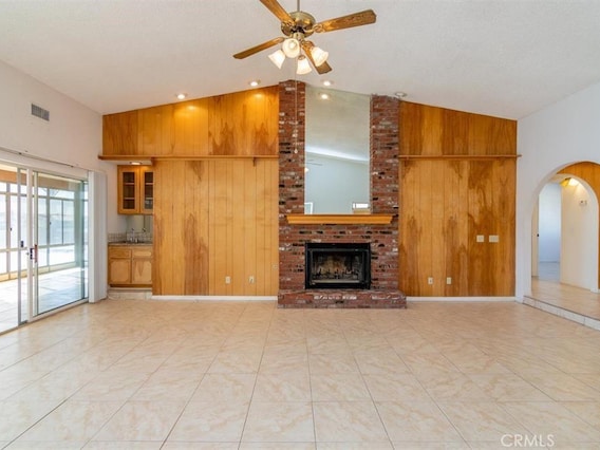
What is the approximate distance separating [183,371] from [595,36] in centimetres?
524

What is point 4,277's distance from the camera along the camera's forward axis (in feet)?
23.2

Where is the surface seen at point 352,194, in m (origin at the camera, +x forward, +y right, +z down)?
(5.52, 0.91, -0.52)

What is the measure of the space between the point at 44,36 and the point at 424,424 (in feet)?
16.5

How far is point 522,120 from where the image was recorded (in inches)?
214

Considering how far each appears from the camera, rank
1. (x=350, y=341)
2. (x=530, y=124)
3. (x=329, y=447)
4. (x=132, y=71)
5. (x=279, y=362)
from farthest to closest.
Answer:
1. (x=530, y=124)
2. (x=132, y=71)
3. (x=350, y=341)
4. (x=279, y=362)
5. (x=329, y=447)

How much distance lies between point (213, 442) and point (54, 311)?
4183 mm

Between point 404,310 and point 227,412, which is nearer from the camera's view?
point 227,412

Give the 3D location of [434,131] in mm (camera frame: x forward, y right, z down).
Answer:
(5580, 2367, -1639)

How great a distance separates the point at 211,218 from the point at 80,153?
2.23 metres

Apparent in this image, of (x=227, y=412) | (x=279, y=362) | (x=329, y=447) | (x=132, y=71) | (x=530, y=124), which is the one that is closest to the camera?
(x=329, y=447)

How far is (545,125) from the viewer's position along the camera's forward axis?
4.95 m

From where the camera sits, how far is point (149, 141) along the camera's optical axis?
5.65 metres

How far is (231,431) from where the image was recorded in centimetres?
208

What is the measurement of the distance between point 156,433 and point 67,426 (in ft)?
2.08

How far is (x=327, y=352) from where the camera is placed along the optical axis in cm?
336

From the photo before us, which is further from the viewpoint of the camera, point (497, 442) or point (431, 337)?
point (431, 337)

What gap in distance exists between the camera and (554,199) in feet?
33.7

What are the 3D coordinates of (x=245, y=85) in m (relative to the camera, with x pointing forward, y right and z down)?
(5.39, -0.91, -2.36)

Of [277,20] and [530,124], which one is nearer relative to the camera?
[277,20]

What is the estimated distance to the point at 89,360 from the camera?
3158 millimetres

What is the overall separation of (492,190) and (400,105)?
221 centimetres

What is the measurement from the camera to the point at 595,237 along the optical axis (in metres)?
5.81
